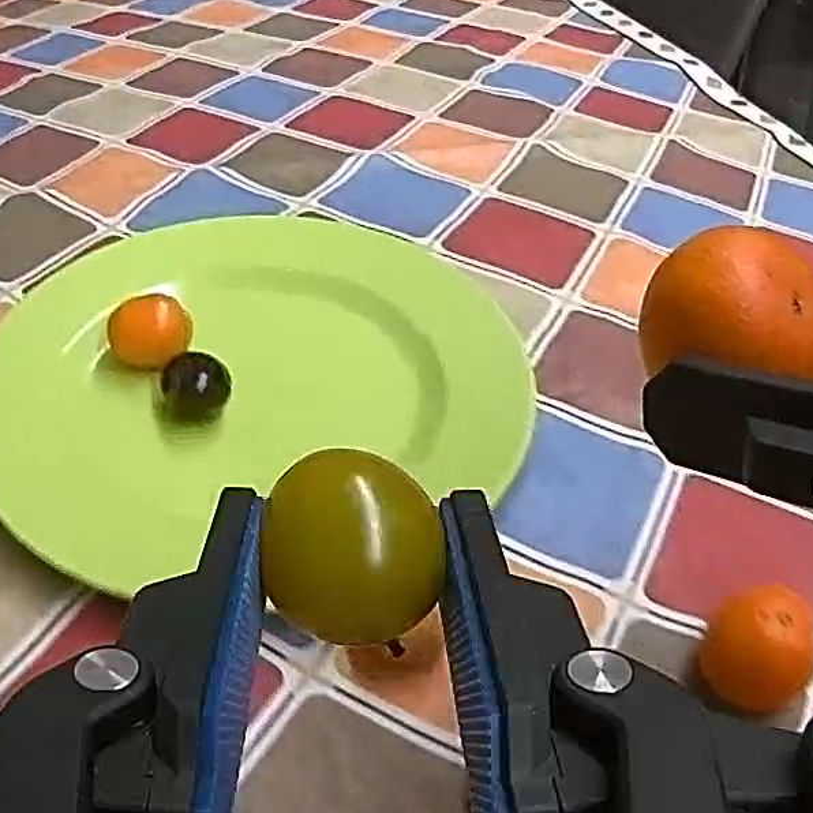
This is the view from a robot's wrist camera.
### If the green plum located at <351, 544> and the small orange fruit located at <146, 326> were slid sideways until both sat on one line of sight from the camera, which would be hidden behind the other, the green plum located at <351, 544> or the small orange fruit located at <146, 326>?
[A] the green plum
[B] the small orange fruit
B

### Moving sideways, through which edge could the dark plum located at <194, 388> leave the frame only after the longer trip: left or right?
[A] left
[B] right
B

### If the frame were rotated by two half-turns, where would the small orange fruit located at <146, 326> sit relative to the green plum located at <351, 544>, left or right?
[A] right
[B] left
B

